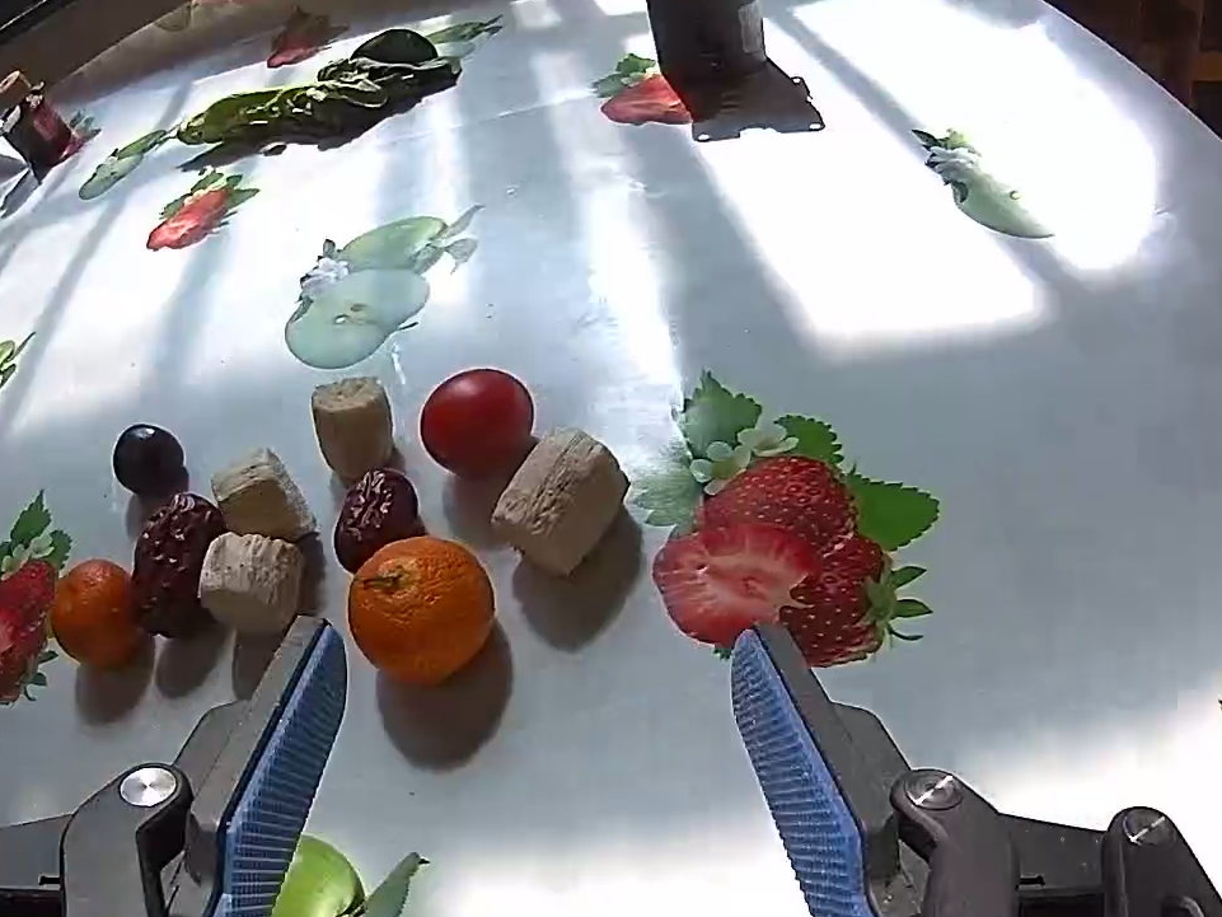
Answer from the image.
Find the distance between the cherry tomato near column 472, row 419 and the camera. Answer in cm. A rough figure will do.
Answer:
21 cm
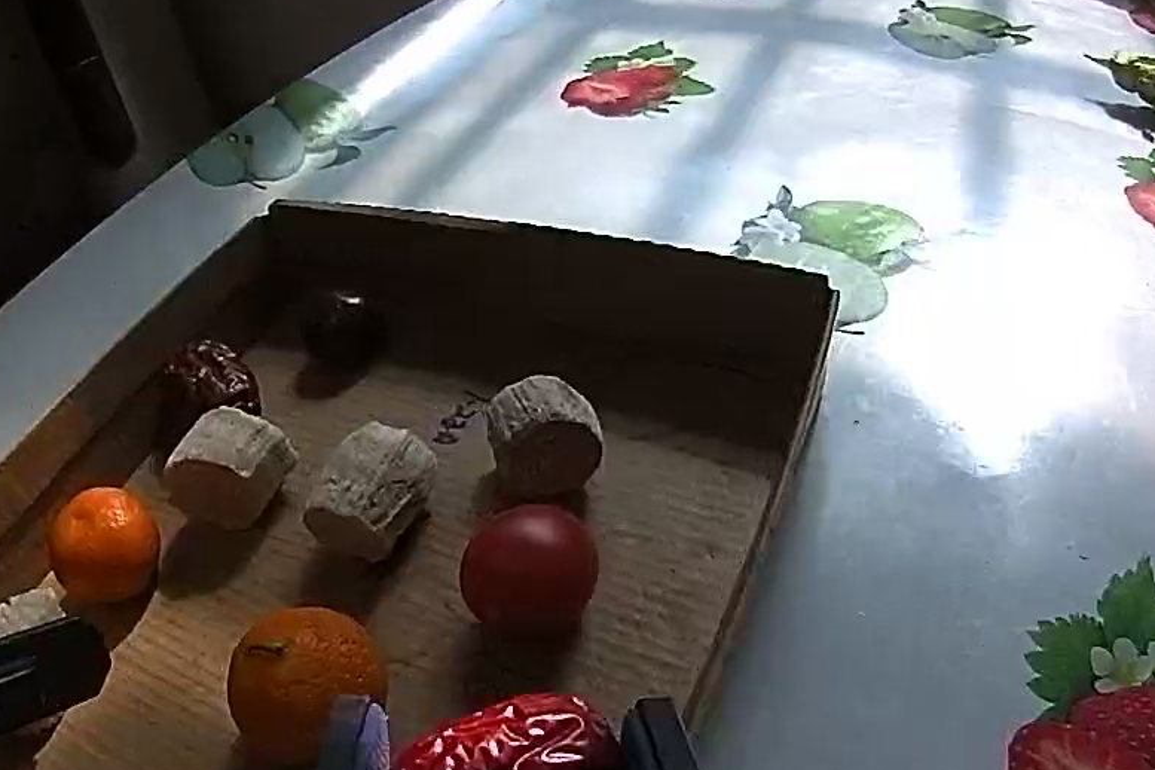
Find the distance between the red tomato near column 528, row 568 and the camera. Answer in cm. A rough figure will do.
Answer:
20 cm
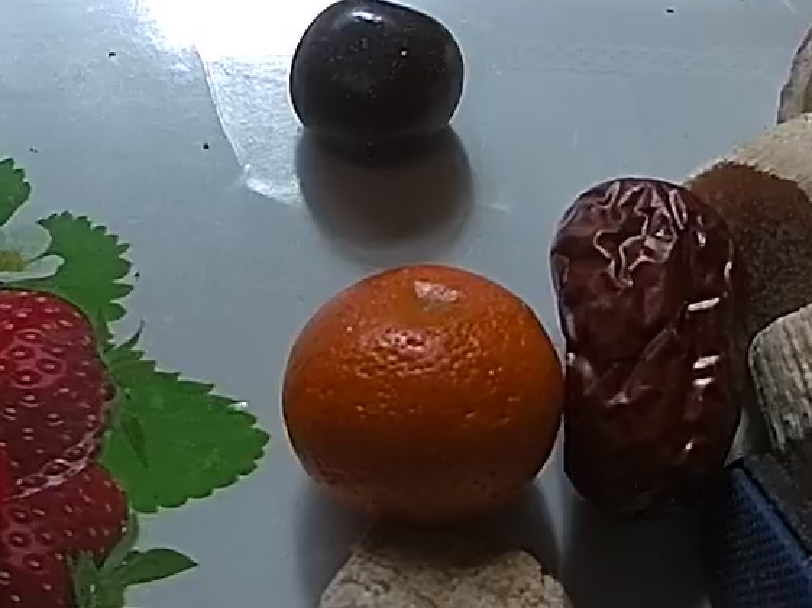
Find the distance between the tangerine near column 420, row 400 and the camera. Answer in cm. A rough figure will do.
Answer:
9 cm
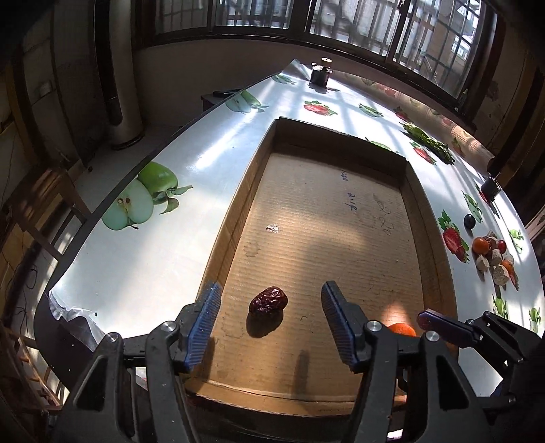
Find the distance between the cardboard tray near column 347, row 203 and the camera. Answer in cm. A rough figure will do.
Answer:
22 cm
